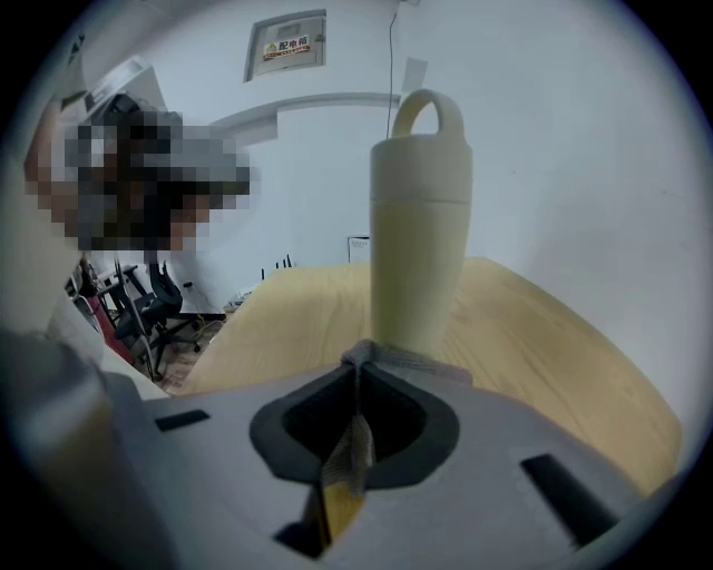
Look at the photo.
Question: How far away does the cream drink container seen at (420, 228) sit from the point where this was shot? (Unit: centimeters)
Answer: Roughly 9.1 cm.

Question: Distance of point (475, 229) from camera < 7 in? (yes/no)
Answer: no

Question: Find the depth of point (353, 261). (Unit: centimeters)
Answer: About 101.7 cm from the camera.

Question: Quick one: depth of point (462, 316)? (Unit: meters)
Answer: Its depth is about 0.213 m.

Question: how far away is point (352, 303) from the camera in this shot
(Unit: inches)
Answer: Approximately 10.2 in.

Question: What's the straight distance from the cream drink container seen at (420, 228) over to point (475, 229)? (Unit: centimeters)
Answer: 52.4 cm or so.

